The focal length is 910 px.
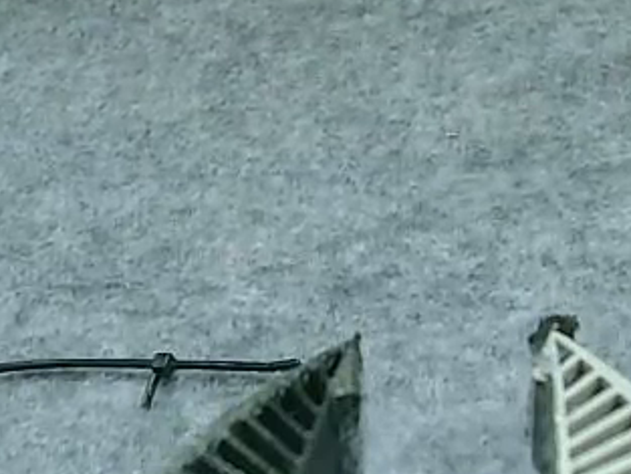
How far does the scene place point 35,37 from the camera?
0.965ft

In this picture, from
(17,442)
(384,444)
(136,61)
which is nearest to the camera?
(384,444)

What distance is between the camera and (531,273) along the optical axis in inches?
8.08

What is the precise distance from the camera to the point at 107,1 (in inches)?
11.53

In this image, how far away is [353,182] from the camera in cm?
23.2

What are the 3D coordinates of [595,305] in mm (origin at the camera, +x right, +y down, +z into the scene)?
(62, 15, 197)

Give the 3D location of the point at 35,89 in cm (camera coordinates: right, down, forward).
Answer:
(-8.4, -4.4, 28.3)

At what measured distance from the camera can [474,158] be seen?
8.84 inches

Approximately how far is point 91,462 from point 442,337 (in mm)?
87

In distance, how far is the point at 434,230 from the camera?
0.218m

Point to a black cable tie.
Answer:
[162, 362]

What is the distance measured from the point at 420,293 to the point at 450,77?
0.062 m

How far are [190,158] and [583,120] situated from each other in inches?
4.15

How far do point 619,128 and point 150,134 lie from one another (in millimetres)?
128

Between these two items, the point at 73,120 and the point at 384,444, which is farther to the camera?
the point at 73,120

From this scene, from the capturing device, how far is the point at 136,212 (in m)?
0.249

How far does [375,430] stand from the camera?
0.653ft

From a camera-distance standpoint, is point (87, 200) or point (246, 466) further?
point (87, 200)
